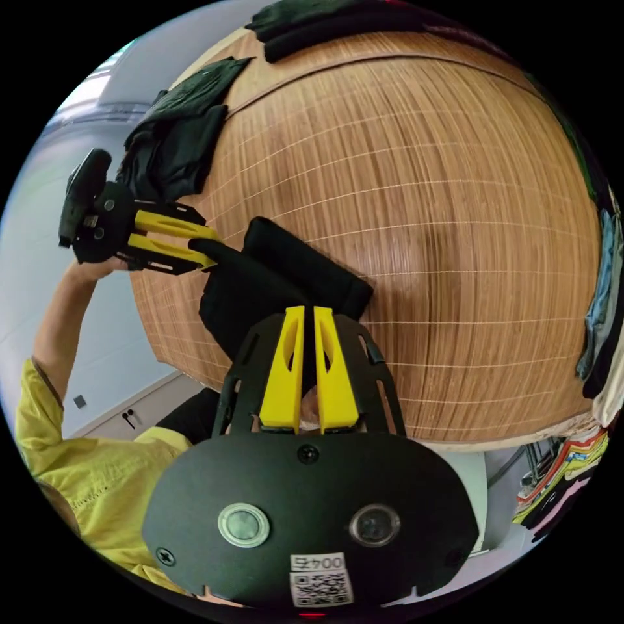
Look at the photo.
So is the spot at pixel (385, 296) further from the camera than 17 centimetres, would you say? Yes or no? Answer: Yes
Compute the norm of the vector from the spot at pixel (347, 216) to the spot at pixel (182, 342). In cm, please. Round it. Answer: 67
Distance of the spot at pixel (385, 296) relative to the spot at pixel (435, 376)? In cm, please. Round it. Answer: 15
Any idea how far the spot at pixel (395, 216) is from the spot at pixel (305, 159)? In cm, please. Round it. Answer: 17
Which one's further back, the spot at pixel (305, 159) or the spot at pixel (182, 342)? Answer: spot at pixel (182, 342)
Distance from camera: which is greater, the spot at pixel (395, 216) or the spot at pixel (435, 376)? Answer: spot at pixel (435, 376)
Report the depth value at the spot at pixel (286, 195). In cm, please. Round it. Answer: 26
